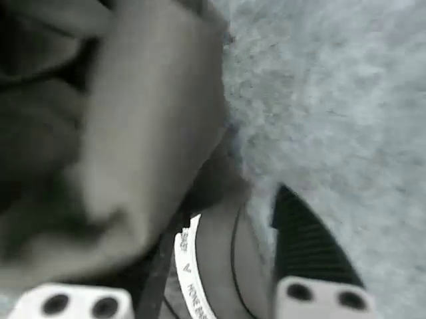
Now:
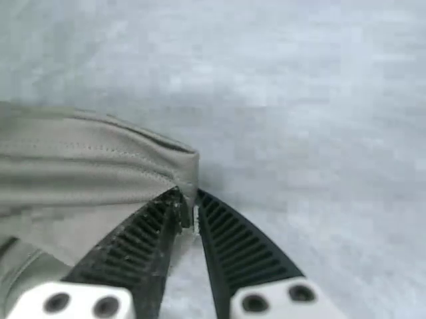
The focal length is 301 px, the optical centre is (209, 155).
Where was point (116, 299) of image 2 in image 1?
on the gripper
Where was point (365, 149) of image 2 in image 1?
out of view
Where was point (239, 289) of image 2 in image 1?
on the gripper
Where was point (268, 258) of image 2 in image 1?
on the gripper
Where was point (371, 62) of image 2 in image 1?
out of view
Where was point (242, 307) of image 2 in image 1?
on the gripper
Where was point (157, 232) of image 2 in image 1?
on the gripper
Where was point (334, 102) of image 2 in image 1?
out of view
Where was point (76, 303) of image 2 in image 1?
on the gripper
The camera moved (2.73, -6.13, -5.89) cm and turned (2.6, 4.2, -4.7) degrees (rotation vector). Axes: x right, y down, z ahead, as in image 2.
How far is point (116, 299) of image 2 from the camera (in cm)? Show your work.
Same point in image 1: it moves with the camera, so can't triangulate
Depth by eye ≈ 7.3 cm
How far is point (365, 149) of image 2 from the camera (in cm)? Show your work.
Same point in image 1: out of view, so can't triangulate
Depth by eye ≈ 16.3 cm
